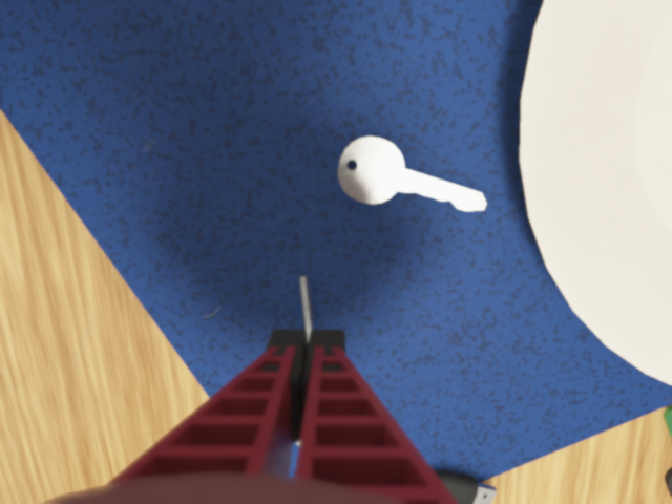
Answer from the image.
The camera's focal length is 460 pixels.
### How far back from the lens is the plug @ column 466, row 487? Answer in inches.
8 in.

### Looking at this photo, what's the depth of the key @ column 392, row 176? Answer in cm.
16 cm.

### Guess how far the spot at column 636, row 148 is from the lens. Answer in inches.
6 in.

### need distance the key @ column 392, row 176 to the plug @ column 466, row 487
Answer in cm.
14 cm.

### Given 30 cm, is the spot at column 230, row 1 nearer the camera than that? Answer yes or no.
Yes.

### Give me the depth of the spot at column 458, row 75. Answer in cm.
16 cm.

